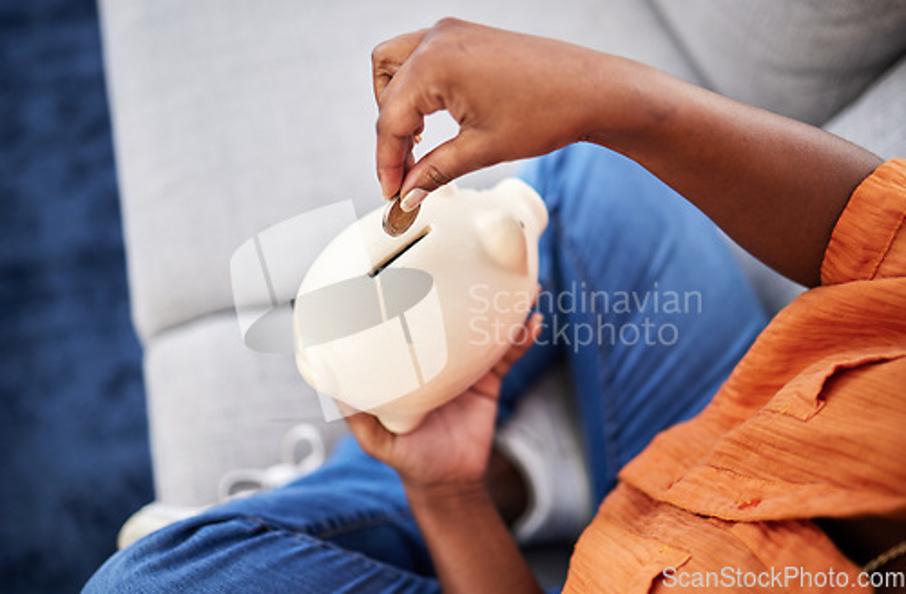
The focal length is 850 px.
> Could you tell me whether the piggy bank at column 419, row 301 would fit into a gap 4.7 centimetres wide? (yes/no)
no
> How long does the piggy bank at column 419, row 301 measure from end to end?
roughly 15.5 centimetres
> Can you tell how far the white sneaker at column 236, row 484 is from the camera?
roughly 69.2 centimetres
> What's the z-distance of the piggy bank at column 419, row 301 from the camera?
roughly 44.0 centimetres
